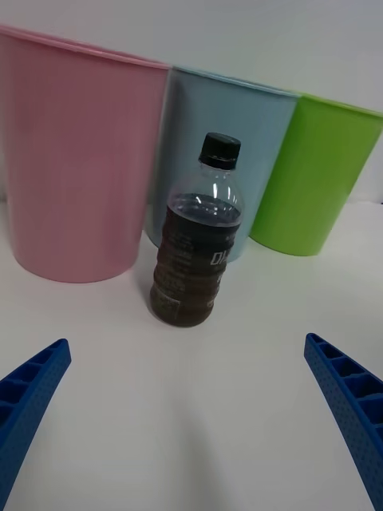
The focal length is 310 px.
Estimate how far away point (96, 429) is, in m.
0.213
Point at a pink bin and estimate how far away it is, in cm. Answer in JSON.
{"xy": [75, 160], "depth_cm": 27.3}
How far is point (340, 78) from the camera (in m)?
0.559
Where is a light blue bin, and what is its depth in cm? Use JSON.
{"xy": [259, 124], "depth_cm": 33.5}
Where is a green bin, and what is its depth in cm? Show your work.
Location: (320, 188)
Edge pixels: (288, 254), (344, 105)
Apparent span = sqrt((344 - 288)**2 + (254 - 105)**2) = 159 px
Physical span ~ 22.1 cm
Depth = focal length * physical span / apparent span = 310 * 22.1 / 159 = 43.1 cm
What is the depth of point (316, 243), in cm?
50.5
